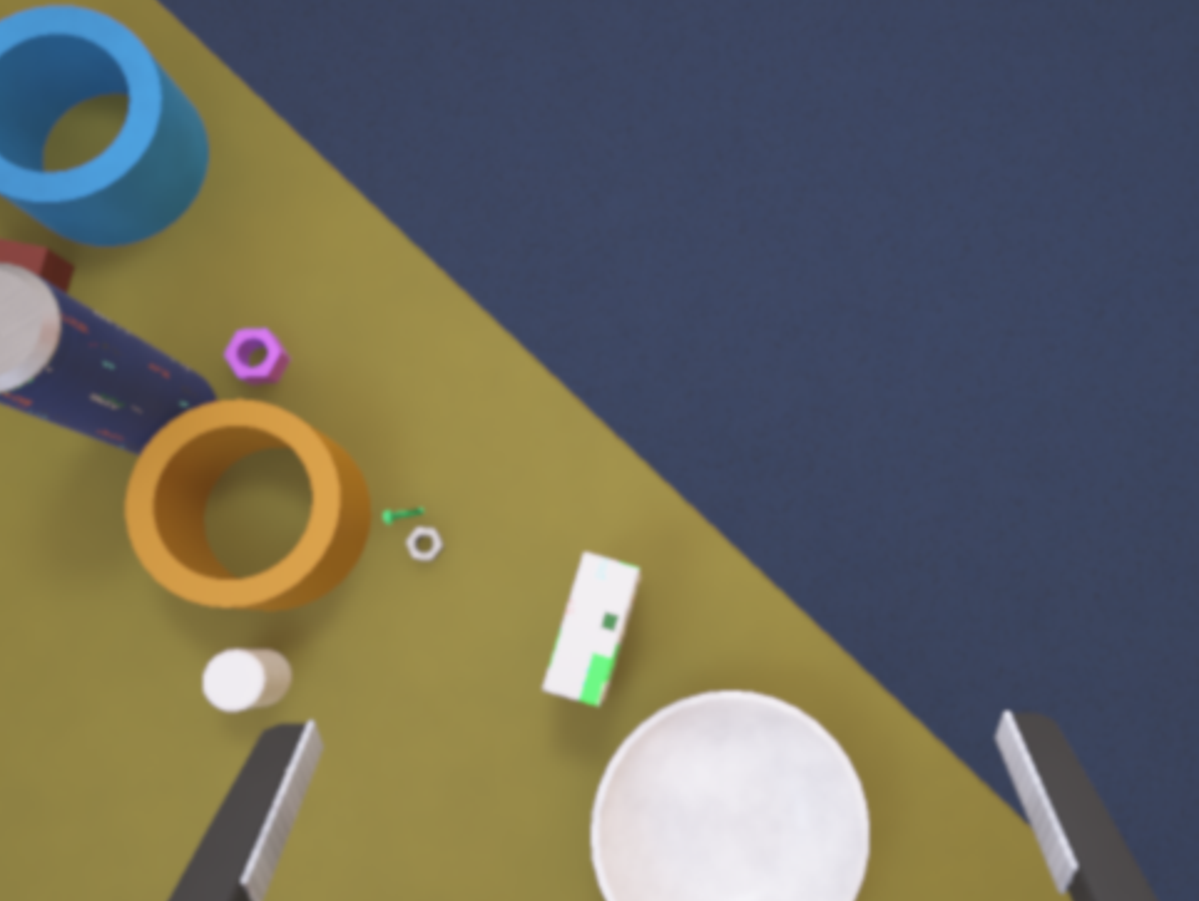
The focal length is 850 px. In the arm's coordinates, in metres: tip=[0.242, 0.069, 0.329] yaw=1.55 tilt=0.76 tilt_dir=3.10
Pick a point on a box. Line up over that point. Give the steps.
Box: pixel (593, 630)
Where the gripper would land if lowered vertically: (650, 666)
Gap right in the picture: about -0.027 m
Gap up in the picture: about 0.018 m
Picture right, in the arm's axes = (cos(yaw), sin(yaw)) = (cos(1.55), sin(1.55)) = (0.021, 1.000)
Picture up, in the arm's axes = (-sin(yaw), cos(yaw)) = (-1.000, 0.021)
Move = gap right * picture right + gap up * picture up = -0.027 * (0.021, 1.000) + 0.018 * (-1.000, 0.021) = (-0.019, -0.027) m
Goal = tip + move = (0.242, 0.069) + (-0.019, -0.027) = (0.223, 0.042) m
Length of the move = sqrt((-0.019)^2 + (-0.027)^2) = 0.033 m
Lined up before the move (within 0.02 m)? 0.033 >= 0.02, so no
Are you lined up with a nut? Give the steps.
Nut: pixel (414, 543)
Where the gripper would land if lowered vertically: (650, 666)
Gap right in the picture: about -0.125 m
Gap up in the picture: about 0.066 m
Picture right, in the arm's axes = (cos(yaw), sin(yaw)) = (cos(1.55), sin(1.55)) = (0.021, 1.000)
Picture up, in the arm's axes = (-sin(yaw), cos(yaw)) = (-1.000, 0.021)
Move = gap right * picture right + gap up * picture up = -0.125 * (0.021, 1.000) + 0.066 * (-1.000, 0.021) = (-0.069, -0.124) m
Goal = tip + move = (0.242, 0.069) + (-0.069, -0.124) = (0.173, -0.055) m
Length of the move = sqrt((-0.069)^2 + (-0.124)^2) = 0.142 m
Lined up (within 0.02 m)? 0.142 >= 0.02, so no
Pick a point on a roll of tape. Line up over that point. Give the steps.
Roll of tape: pixel (190, 481)
Where the gripper would land if lowered vertically: (650, 666)
Gap right in the picture: about -0.236 m
Gap up in the picture: about 0.098 m
Picture right, in the arm's axes = (cos(yaw), sin(yaw)) = (cos(1.55), sin(1.55)) = (0.021, 1.000)
Picture up, in the arm's axes = (-sin(yaw), cos(yaw)) = (-1.000, 0.021)
Move = gap right * picture right + gap up * picture up = -0.236 * (0.021, 1.000) + 0.098 * (-1.000, 0.021) = (-0.103, -0.234) m
Goal = tip + move = (0.242, 0.069) + (-0.103, -0.234) = (0.139, -0.165) m
Length of the move = sqrt((-0.103)^2 + (-0.234)^2) = 0.256 m
Lined up before the move (within 0.02 m)? 0.256 >= 0.02, so no
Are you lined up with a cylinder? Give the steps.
Cylinder: pixel (247, 678)
Where the gripper would land if lowered vertically: (650, 666)
Gap right in the picture: about -0.197 m
Gap up in the picture: about -0.002 m
Picture right, in the arm's axes = (cos(yaw), sin(yaw)) = (cos(1.55), sin(1.55)) = (0.021, 1.000)
Picture up, in the arm's axes = (-sin(yaw), cos(yaw)) = (-1.000, 0.021)
Move = gap right * picture right + gap up * picture up = -0.197 * (0.021, 1.000) + (-0.002) * (-1.000, 0.021) = (-0.002, -0.197) m
Goal = tip + move = (0.242, 0.069) + (-0.002, -0.197) = (0.240, -0.128) m
Length of the move = sqrt((-0.002)^2 + (-0.197)^2) = 0.197 m
Lined up (within 0.02 m)? 0.197 >= 0.02, so no
